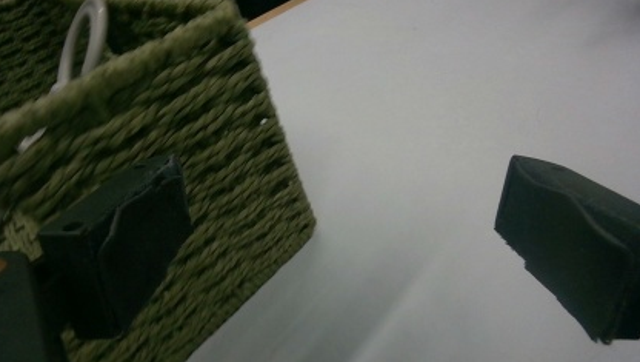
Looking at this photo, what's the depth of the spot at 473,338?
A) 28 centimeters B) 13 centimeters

B) 13 centimeters

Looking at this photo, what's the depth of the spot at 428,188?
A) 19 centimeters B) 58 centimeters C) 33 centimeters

A) 19 centimeters

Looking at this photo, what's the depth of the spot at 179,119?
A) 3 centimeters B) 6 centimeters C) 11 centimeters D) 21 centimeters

C) 11 centimeters

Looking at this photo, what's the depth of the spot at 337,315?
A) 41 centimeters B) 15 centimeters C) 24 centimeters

B) 15 centimeters

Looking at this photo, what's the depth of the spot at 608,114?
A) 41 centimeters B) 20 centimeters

B) 20 centimeters

